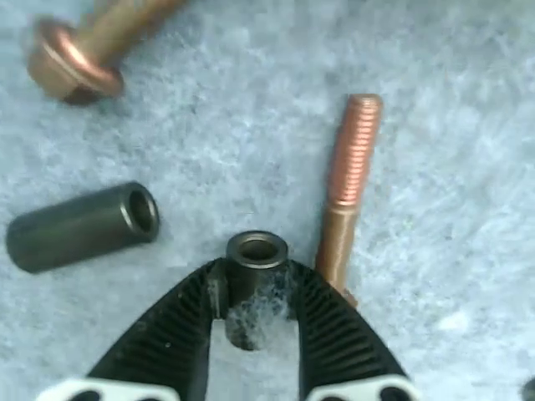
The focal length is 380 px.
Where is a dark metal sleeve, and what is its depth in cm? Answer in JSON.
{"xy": [112, 219], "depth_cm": 8.6}
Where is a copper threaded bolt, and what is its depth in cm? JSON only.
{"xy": [354, 149], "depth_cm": 9.2}
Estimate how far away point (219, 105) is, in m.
0.09
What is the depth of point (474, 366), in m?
0.16
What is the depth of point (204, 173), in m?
0.10
